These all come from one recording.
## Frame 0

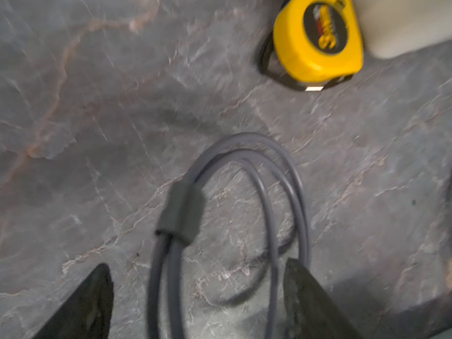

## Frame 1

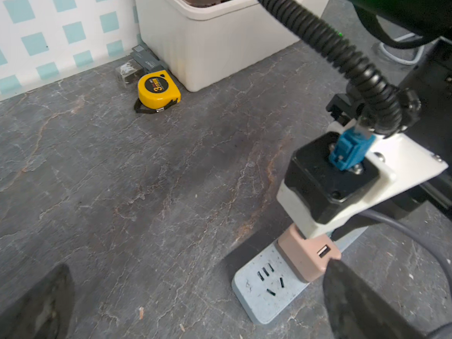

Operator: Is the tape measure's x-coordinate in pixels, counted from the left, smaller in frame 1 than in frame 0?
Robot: yes
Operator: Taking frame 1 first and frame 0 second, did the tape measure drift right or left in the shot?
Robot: right
